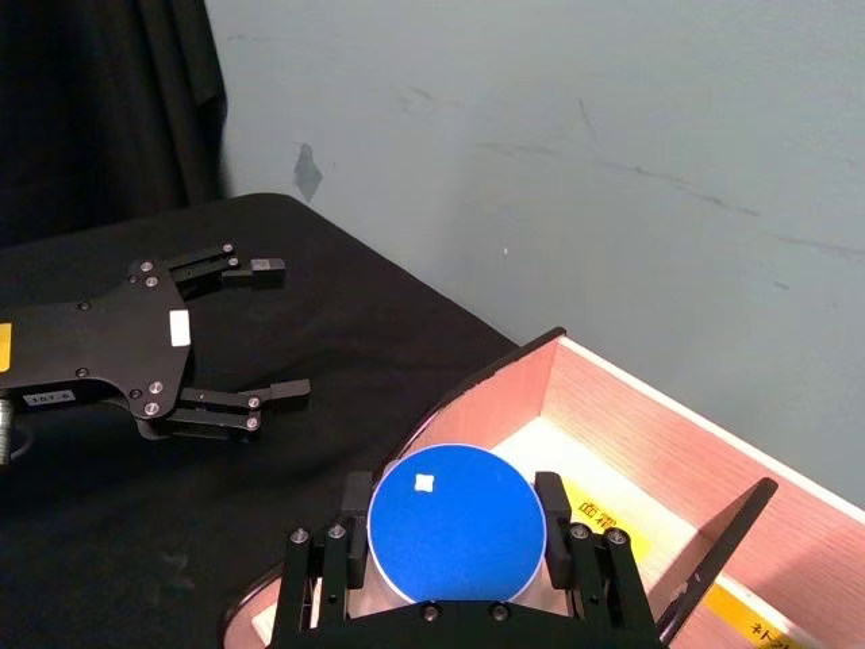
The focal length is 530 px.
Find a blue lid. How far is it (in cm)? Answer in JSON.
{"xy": [457, 527], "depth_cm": 14.3}
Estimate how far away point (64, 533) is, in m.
0.311
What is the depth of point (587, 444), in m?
0.272
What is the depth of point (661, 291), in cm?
36.5
